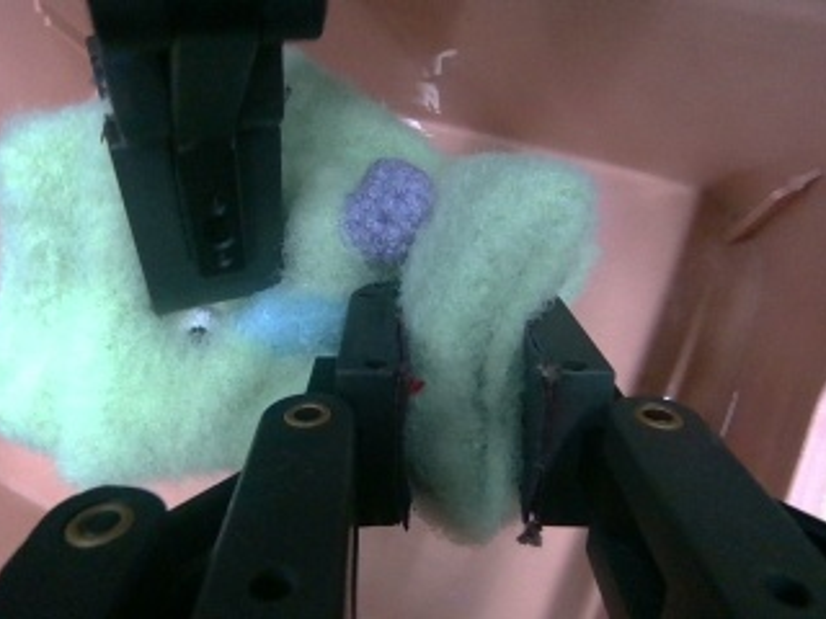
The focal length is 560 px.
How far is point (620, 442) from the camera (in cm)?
6.8
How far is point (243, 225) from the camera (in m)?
0.08
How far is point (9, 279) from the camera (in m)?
0.09
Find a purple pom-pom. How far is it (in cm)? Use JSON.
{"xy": [388, 205], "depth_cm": 9.7}
